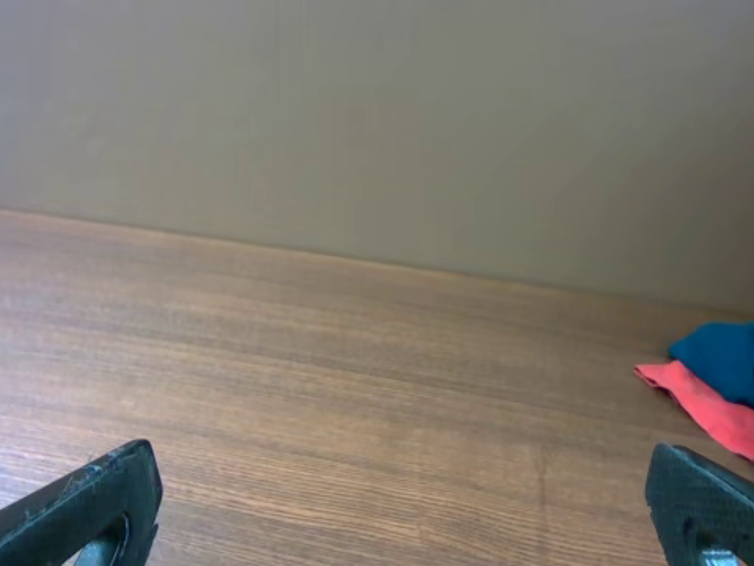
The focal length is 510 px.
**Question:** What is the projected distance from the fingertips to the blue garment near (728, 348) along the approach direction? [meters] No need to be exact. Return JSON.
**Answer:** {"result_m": 0.31}

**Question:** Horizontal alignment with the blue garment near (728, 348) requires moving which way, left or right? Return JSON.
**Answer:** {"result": "right"}

